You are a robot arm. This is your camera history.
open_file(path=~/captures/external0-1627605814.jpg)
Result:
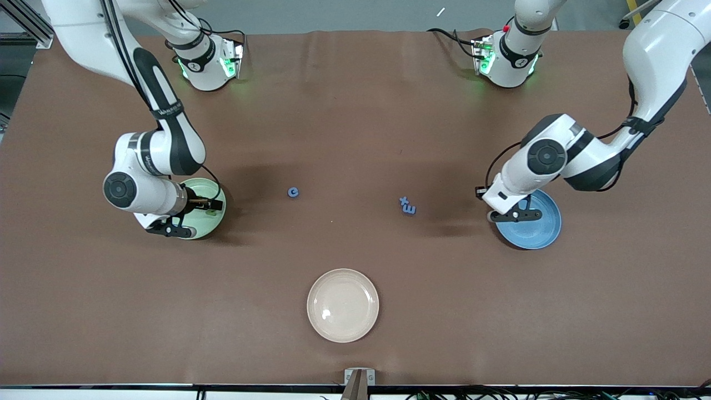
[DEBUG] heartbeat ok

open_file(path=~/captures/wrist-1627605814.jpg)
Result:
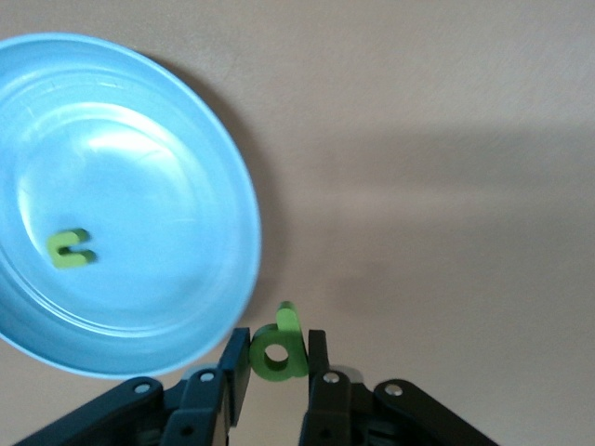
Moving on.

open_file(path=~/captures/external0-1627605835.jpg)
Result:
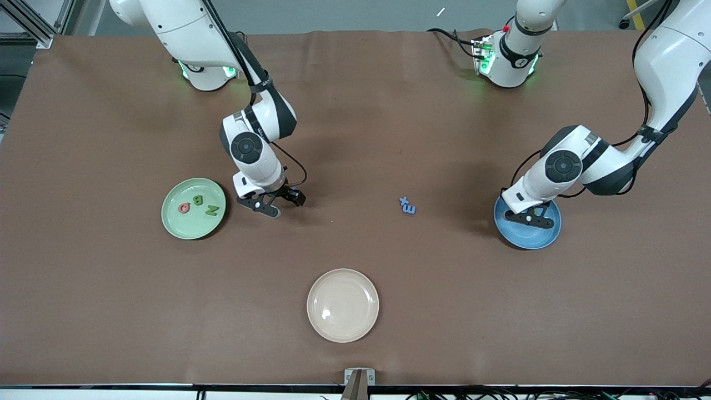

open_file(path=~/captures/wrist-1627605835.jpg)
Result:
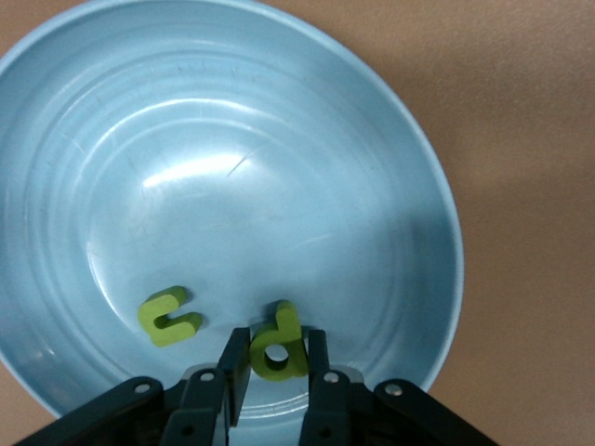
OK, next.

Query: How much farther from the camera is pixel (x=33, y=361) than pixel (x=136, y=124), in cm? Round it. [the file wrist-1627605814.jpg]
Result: 6
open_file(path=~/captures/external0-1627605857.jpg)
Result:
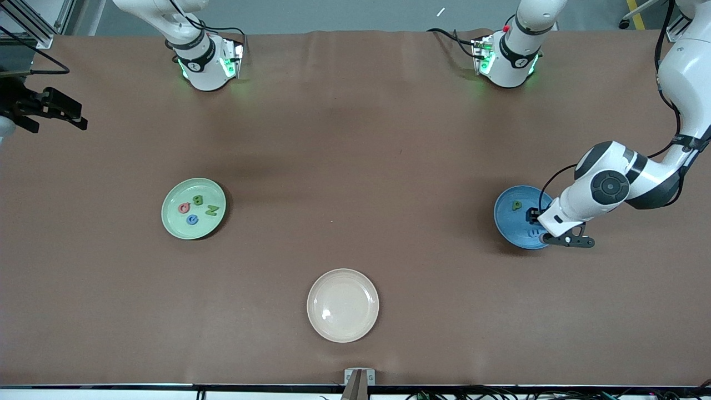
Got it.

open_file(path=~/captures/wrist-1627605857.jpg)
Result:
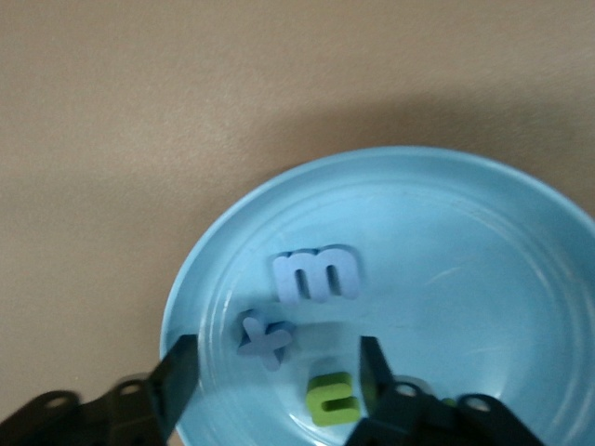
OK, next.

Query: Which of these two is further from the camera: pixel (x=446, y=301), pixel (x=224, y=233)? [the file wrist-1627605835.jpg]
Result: pixel (x=224, y=233)
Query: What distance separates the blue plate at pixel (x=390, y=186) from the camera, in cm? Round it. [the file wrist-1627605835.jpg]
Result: 13
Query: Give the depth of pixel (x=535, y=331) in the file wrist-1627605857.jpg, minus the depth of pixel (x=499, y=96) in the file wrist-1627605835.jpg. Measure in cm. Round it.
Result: 3
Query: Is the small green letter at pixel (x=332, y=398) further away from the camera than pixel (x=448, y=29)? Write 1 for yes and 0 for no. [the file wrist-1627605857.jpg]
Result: 1
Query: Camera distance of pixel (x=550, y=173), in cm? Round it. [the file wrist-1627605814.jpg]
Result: 20
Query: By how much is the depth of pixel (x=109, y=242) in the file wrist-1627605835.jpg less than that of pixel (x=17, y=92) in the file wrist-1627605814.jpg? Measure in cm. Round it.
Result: 4
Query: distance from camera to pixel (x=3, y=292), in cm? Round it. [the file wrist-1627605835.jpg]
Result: 16
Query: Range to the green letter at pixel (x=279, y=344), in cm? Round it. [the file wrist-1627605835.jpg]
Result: 15
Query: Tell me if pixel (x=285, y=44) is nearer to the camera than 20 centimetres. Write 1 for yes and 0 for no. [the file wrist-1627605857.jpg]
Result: 1
